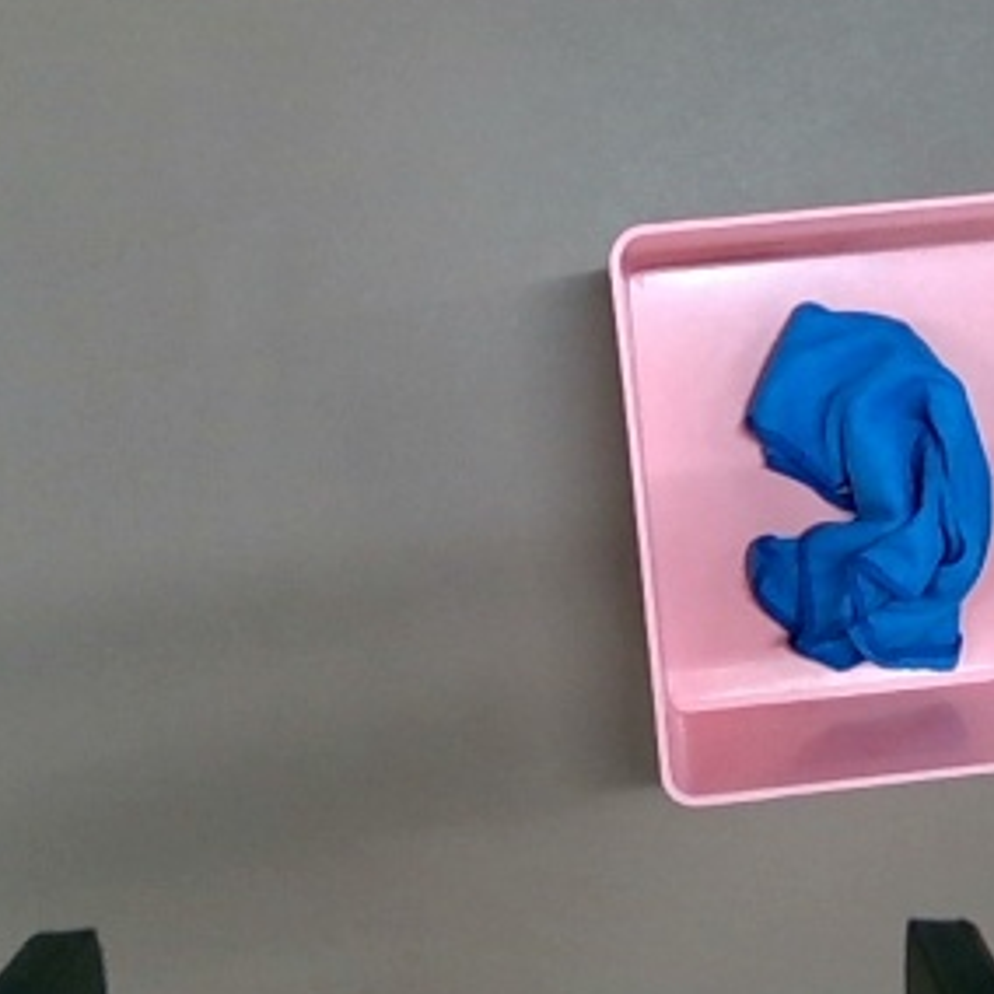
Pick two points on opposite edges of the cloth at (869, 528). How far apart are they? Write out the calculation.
Actual size ~ 16.0 cm
Edges: (869, 313), (869, 659)
Size in pixels = 659 - 313 = 346 px
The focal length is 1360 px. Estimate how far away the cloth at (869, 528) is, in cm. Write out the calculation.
Depth = focal length * actual size / size in pixels = 1360 * 16.0 / 346 = 62.9 cm
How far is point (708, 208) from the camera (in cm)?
63.6
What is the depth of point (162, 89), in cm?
62.7
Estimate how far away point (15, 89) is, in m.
0.63
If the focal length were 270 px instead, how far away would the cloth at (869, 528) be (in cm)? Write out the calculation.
Depth = focal length * actual size / size in pixels = 270 * 16.0 / 346 = 12.5 cm
